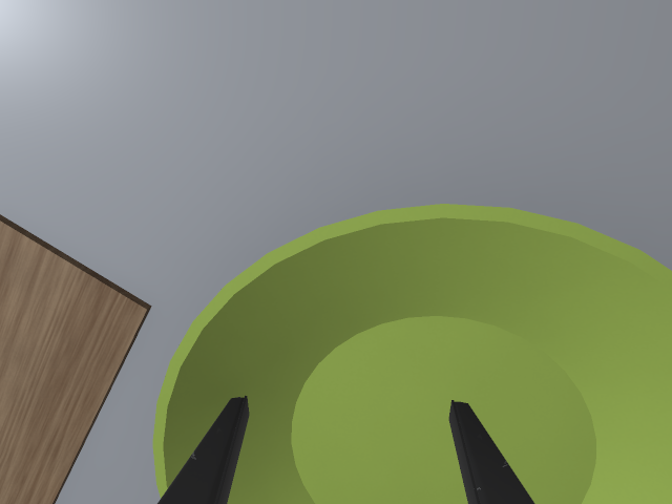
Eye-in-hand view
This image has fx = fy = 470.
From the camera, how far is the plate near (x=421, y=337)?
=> The plate near (x=421, y=337) sits about 128 millimetres away.
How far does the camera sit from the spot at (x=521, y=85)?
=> The camera is 110 millimetres from the spot at (x=521, y=85).
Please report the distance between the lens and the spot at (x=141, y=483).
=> Approximately 164 millimetres.
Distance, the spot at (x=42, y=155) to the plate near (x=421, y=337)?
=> Estimated: 118 millimetres.
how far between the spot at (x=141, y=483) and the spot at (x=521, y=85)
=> Just about 171 millimetres.
